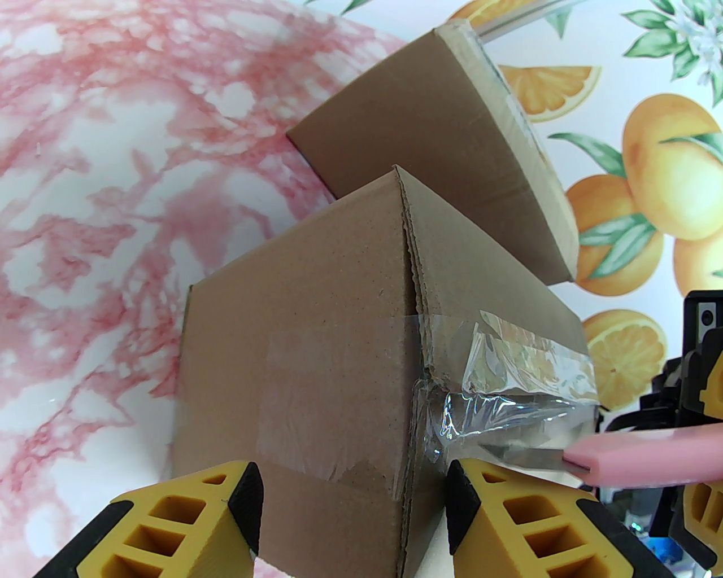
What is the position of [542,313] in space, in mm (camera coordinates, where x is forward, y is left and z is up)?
(168, -93, -11)

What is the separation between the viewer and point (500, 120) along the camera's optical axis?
9.15 inches

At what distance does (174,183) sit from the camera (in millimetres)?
228

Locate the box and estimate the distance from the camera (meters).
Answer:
(317,367), 0.117 meters

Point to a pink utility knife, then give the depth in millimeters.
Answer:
[637, 456], 55 millimeters

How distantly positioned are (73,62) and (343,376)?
282mm

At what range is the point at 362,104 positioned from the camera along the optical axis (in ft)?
0.862

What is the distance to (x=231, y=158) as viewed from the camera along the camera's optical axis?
26.6cm

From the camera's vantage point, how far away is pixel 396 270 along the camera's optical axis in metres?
0.104

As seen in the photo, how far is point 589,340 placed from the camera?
758mm

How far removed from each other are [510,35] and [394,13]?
0.315 metres

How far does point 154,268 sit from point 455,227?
175 mm

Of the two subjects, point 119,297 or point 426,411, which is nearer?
point 426,411

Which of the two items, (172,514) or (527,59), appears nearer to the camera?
(172,514)

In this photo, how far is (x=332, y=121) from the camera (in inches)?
11.18

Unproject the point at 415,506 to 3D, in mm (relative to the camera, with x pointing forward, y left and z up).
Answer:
(81, -16, -53)

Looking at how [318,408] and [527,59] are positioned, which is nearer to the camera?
[318,408]

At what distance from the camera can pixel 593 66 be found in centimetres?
54.7

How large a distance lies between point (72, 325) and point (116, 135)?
0.419 ft
